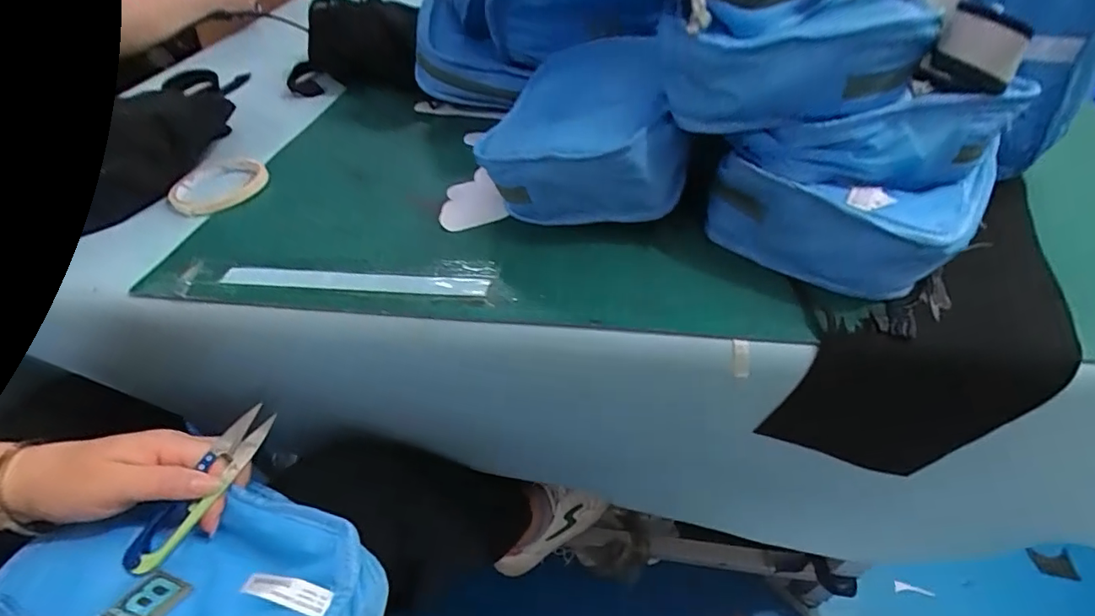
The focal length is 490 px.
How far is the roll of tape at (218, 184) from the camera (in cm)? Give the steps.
Opposite edges: (170, 205), (266, 168)
Actual span parallel to the image plane: about 10.3 cm
Apparent span = sqrt((266 - 170)^2 + (205 - 168)^2) = 103 px
Depth = focal length * actual span / apparent span = 490 * 10.3 / 103 = 49.0 cm
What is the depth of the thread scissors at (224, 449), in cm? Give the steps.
Opposite edges: (262, 404), (126, 570)
Actual span parallel to the image plane: about 14.9 cm
Apparent span = sqrt((262 - 126)^2 + (570 - 404)^2) = 215 px
Depth = focal length * actual span / apparent span = 490 * 14.9 / 215 = 34.0 cm
